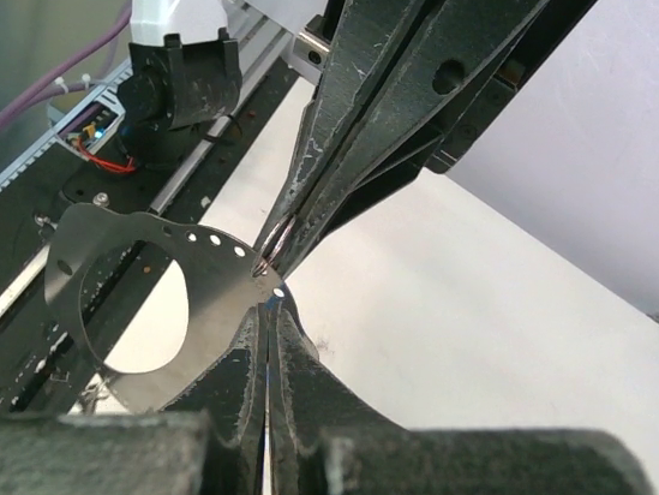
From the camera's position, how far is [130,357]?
1.338 ft

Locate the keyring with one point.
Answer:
[120, 227]

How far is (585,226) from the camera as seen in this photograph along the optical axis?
2.616 feet

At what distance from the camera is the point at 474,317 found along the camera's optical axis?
2.044ft

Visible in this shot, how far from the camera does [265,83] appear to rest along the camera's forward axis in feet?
2.13

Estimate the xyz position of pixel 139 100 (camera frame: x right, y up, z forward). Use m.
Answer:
(-0.154, 0.120, 0.409)

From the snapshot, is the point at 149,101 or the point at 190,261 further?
the point at 149,101

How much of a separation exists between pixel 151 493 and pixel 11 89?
548 millimetres

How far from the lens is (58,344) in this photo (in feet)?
1.25

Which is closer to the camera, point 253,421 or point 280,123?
point 253,421

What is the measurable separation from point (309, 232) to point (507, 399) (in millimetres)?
500

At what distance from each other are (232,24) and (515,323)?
1.699ft

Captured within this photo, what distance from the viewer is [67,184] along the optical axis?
44.4cm

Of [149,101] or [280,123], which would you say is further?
[280,123]

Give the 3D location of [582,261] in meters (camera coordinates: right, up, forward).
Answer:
(0.388, -0.022, 0.843)

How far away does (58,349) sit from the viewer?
379 mm

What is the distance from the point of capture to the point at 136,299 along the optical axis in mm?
435

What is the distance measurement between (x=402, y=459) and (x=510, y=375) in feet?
2.03
